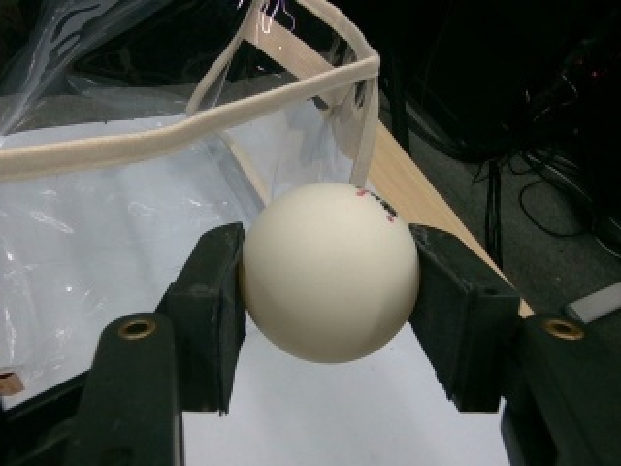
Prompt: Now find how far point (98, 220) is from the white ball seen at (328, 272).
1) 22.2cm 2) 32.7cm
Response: 2

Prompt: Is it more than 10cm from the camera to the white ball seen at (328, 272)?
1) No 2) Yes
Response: 1

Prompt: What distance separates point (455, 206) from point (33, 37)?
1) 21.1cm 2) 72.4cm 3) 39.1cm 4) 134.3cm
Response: 4

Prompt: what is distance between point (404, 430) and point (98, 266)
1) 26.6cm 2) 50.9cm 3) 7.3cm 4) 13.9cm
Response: 1

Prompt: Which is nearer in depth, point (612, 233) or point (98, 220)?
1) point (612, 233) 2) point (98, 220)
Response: 2

